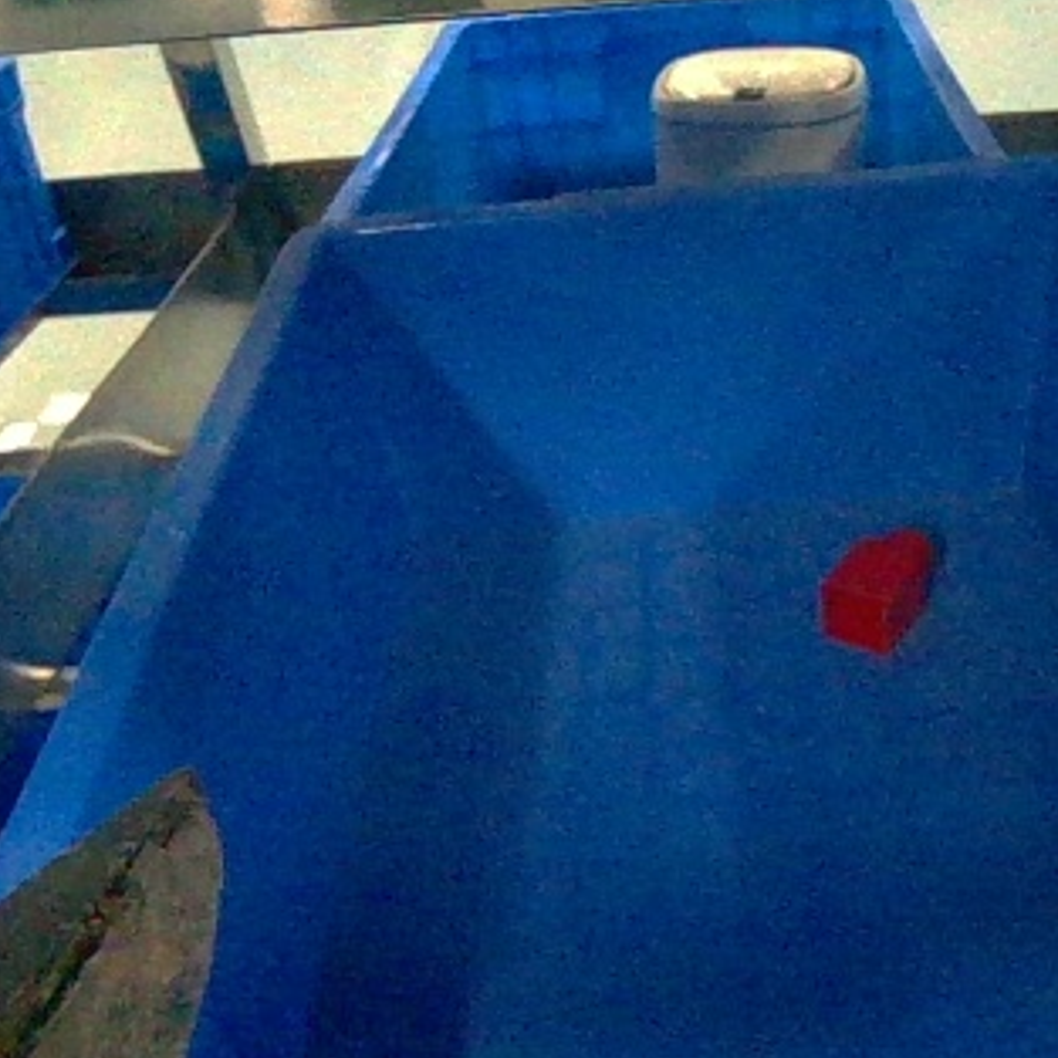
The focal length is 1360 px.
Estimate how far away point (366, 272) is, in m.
0.606
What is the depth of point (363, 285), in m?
0.607
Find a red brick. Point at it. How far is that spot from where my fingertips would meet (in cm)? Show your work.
Where the fingertips would meet: pixel (779, 823), depth ≈ 10.1 cm
Red brick: pixel (877, 586), depth ≈ 58.5 cm
Ahead = object depth - fingertip depth = 58.5 - 10.1 = 48.4 cm
Right of the fingertips ≈ 8.5 cm
Down from the fingertips ≈ 0.7 cm
Total distance = sqrt(ahead^2 + right^2 + down^2) = sqrt(48.4^2 + 8.5^2 + 0.7^2) = 49.1 cm
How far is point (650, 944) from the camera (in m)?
0.486
